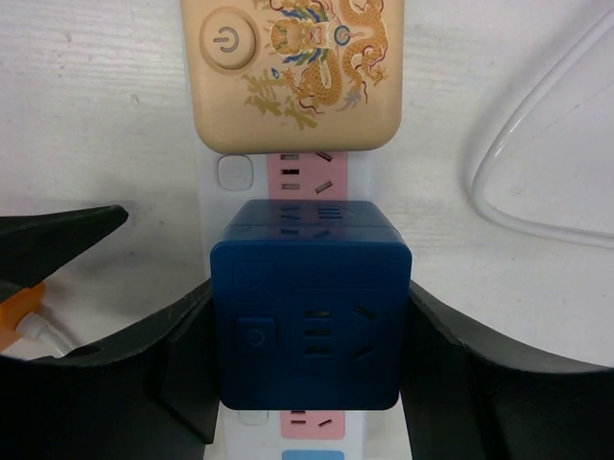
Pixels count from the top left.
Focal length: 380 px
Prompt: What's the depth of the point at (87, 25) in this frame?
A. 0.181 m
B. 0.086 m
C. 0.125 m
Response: A.

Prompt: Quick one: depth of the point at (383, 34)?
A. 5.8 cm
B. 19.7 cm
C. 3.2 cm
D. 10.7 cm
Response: D.

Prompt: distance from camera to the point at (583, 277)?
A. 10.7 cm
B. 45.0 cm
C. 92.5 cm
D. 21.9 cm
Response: D.

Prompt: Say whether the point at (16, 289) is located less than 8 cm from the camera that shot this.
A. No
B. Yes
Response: A.

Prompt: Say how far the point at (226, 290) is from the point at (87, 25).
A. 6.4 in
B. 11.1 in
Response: A.

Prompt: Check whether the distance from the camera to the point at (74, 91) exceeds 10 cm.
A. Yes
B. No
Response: A.

